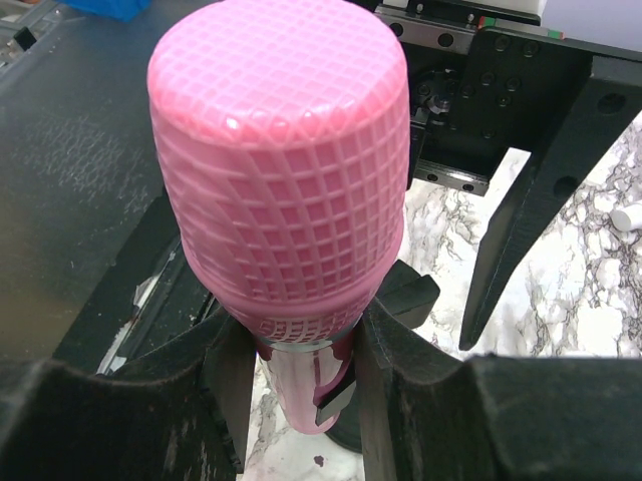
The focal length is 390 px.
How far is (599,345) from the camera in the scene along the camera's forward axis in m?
0.374

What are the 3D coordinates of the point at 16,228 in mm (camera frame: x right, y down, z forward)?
(-378, -18, 477)

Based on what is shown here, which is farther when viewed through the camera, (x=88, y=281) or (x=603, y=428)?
(x=88, y=281)

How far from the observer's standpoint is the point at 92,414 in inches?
1.70

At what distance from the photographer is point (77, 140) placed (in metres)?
0.549

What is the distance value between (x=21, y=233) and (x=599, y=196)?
69.3cm

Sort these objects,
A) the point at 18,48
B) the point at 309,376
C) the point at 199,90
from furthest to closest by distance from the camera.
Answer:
1. the point at 18,48
2. the point at 309,376
3. the point at 199,90

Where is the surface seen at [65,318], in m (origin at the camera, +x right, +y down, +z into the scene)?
(-0.276, 0.080, 0.415)

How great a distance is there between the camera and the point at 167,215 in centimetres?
47.3

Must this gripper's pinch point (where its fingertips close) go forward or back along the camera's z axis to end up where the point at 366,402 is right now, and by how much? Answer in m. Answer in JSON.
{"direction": "back", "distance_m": 0.059}

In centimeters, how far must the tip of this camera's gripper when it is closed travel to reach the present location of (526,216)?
9.2

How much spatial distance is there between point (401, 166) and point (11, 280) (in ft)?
1.737

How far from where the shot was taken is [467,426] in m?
0.036

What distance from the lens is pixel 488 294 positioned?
169 mm

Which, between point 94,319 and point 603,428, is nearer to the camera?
point 603,428

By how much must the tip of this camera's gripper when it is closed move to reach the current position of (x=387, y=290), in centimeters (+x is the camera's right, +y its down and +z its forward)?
(3.4, 0.1, 2.5)

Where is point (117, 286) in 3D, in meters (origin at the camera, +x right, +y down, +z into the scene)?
(-0.227, 0.047, 0.431)

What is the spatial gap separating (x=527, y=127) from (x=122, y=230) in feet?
1.464

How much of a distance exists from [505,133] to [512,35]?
0.042 meters

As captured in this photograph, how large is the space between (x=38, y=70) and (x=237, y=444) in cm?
77.6

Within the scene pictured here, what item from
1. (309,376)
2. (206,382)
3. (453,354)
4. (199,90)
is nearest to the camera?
(199,90)

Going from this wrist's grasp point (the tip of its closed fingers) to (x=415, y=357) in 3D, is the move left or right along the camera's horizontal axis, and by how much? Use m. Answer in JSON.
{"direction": "right", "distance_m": 0.025}

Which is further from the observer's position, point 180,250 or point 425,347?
point 180,250

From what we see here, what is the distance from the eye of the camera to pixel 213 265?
6.8 cm

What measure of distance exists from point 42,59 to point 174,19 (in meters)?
0.227

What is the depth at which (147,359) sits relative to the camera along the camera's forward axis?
82 millimetres

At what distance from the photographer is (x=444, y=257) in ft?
1.407
